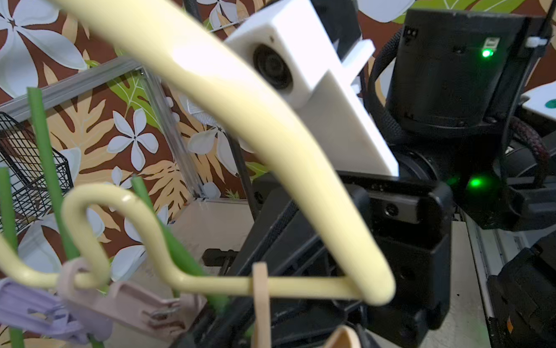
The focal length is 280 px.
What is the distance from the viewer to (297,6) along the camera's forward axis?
0.320ft

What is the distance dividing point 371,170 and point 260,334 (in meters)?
0.089

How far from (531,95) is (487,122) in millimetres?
108

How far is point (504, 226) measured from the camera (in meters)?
0.187

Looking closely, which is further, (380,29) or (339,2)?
(380,29)

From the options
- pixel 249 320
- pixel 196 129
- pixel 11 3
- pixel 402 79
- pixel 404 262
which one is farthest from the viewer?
pixel 196 129

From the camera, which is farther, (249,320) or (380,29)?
(380,29)

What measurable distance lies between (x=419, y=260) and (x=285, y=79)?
0.088 metres

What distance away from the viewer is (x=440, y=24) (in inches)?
5.82

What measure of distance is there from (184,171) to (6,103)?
0.445 meters

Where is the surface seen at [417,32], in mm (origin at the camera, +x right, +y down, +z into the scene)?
(76, -71, 157)

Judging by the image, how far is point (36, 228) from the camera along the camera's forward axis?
1.702 ft

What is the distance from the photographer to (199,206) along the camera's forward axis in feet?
2.716

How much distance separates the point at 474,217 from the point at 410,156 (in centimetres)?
7.6

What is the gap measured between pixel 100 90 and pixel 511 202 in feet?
2.403

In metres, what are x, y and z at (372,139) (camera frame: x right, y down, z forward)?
(0.041, -0.013, 0.121)

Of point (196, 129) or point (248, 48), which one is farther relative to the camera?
point (196, 129)

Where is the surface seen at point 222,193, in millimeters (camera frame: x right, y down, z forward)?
(-179, 63, 913)

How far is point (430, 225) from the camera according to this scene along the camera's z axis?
11.5 cm

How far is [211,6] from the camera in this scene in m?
0.596

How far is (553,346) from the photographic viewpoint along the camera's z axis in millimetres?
318

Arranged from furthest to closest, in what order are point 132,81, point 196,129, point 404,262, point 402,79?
point 196,129
point 132,81
point 402,79
point 404,262

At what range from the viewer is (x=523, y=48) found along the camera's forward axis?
0.475 feet
